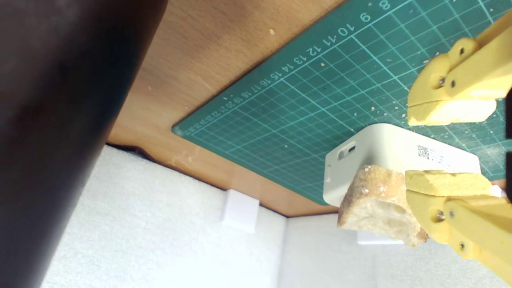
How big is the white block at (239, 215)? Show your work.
Real size ≈ 6.9 cm
Endpoints: (237, 229), (243, 194)
Apparent size = √((243 − 237)² + (229 − 194)²) = 36 px
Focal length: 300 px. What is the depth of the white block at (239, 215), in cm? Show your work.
Depth = focal length × real size ÷ apparent size = 300 × 6.9 ÷ 36 = 57.5 cm
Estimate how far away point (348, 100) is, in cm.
29.2
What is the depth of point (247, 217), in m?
0.606
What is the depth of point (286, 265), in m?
0.634
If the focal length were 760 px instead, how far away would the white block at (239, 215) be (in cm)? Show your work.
Depth = focal length × real size ÷ apparent size = 760 × 6.9 ÷ 36 = 145.7 cm
